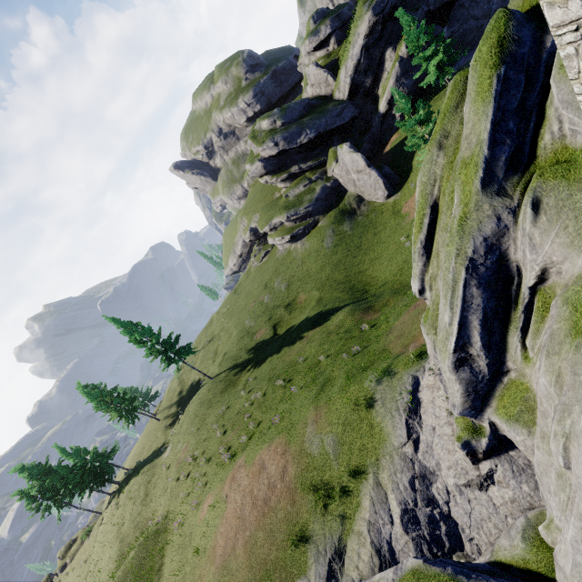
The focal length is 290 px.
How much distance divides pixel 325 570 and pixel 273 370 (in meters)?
18.4

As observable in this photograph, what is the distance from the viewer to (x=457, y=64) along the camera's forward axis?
38438mm

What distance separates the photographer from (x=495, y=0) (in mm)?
33375

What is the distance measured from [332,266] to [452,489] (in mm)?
29345

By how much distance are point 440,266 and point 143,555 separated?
104 feet

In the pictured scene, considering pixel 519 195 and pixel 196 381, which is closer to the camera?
pixel 519 195

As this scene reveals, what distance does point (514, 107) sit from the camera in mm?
6910

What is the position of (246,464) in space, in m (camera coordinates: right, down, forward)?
(-3.07, 12.07, 20.28)

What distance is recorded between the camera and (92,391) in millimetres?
44688

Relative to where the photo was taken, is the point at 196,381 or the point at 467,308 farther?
the point at 196,381

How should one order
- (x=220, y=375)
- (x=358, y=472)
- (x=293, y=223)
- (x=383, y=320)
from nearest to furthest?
(x=358, y=472) < (x=383, y=320) < (x=220, y=375) < (x=293, y=223)

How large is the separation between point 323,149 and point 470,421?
43545 mm

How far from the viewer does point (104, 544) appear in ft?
107

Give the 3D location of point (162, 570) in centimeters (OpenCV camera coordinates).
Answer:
(-965, 2098, 2183)

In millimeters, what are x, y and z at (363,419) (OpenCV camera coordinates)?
(3701, 6588, 14898)

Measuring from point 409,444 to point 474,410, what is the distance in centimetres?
443

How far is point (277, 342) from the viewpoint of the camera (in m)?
35.0

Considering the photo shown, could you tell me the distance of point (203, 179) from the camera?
3007 inches

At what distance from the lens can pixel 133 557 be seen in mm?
24203

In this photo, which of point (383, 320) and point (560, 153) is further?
point (383, 320)

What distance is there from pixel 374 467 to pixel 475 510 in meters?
4.10

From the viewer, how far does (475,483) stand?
10.6 meters

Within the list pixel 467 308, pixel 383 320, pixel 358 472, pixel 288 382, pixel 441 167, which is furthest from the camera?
pixel 288 382
